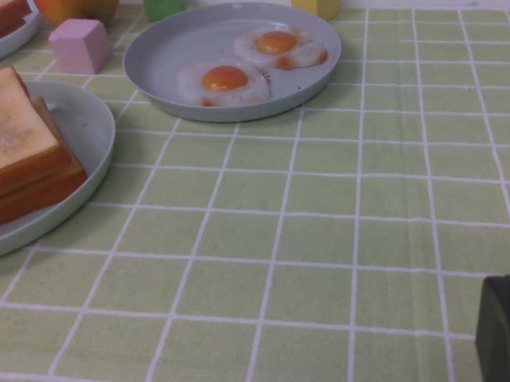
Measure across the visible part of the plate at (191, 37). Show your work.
Real span ≈ 18.2 cm
Edge pixels: (123, 67), (339, 58)
Span in the image = √((339 − 123)² + (67 − 58)²) = 216 px
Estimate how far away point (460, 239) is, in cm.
30.2
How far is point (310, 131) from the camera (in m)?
0.38
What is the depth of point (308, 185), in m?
0.34
